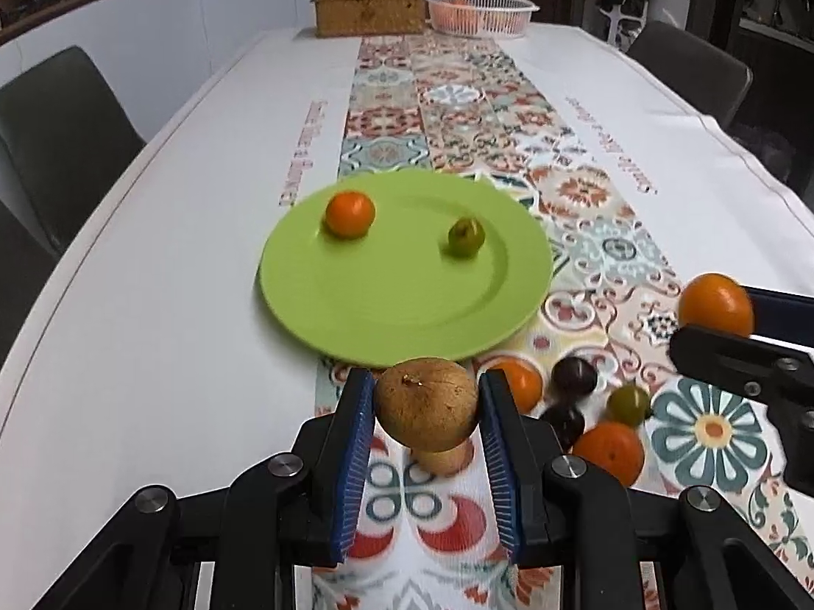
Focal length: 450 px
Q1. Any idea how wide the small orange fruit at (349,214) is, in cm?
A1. 4.2 centimetres.

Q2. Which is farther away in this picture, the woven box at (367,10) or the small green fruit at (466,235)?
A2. The woven box.

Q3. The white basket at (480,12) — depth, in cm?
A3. 90.3 centimetres.

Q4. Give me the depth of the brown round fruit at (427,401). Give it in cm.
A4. 10.4 centimetres.

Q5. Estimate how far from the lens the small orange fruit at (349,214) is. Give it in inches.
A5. 14.0 inches.

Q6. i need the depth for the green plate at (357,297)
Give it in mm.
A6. 324 millimetres.

